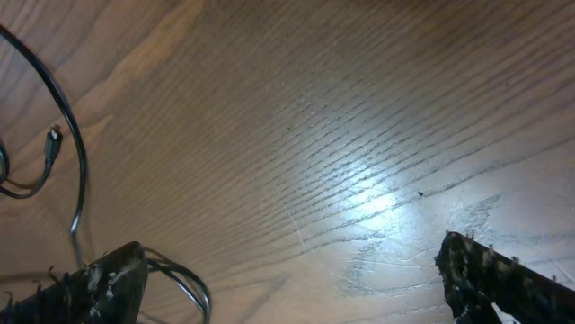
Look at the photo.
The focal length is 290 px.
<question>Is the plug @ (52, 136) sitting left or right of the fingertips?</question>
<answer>left</answer>
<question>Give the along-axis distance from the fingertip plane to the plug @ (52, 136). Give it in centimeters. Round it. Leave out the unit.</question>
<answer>15</answer>
